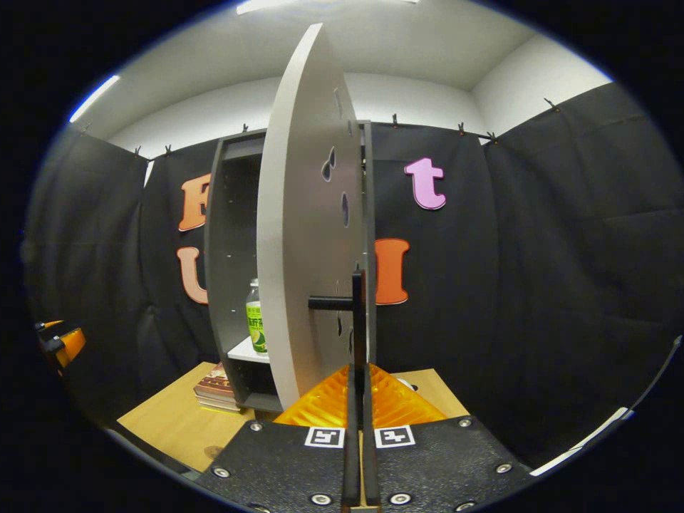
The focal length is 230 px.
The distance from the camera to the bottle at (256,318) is 49 centimeters.
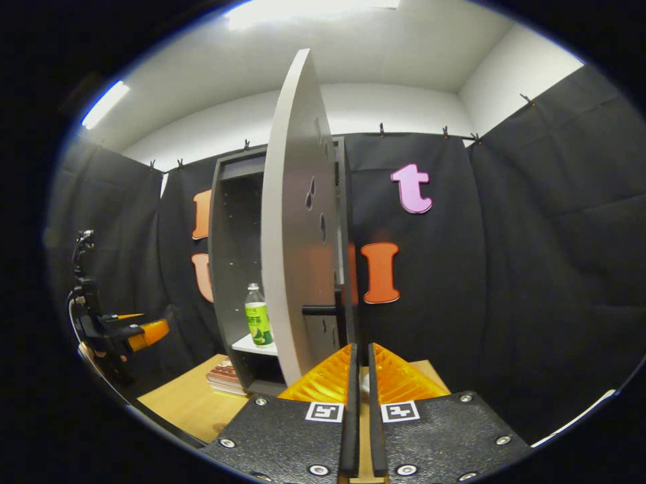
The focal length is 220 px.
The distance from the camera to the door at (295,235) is 17 centimeters.
